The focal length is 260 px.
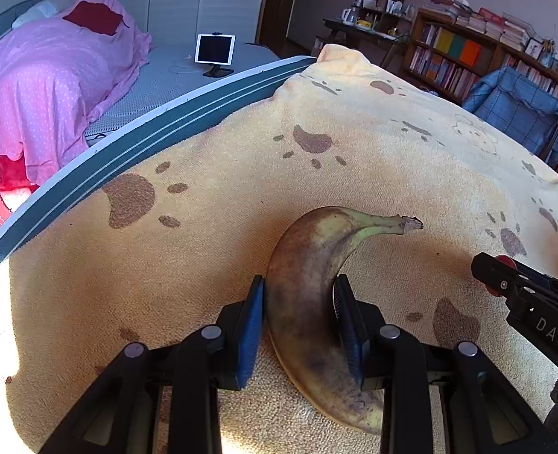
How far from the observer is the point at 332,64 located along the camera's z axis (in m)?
0.389

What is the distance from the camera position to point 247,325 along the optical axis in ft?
0.278

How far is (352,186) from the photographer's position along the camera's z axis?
0.202 metres

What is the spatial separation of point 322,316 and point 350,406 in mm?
41

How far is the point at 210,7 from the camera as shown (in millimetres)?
2407

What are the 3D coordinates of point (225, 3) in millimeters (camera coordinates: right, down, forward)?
(-763, -2826, 2413)

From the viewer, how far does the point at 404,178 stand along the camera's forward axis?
219 millimetres

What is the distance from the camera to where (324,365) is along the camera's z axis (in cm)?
9.3

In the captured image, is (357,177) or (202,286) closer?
(202,286)

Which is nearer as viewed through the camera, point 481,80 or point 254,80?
point 254,80

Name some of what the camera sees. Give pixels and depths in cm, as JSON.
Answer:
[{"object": "yellow paw-print blanket", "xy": [217, 258], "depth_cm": 14.5}]

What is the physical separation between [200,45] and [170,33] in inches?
90.92

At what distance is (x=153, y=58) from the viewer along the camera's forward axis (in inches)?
56.78

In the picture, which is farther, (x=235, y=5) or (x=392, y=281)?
(x=235, y=5)

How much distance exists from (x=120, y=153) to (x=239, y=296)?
17.9 cm

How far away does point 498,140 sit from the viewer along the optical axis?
1.096 ft

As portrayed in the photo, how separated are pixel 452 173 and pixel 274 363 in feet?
0.821

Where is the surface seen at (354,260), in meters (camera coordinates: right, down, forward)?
(0.047, 0.021, 0.158)
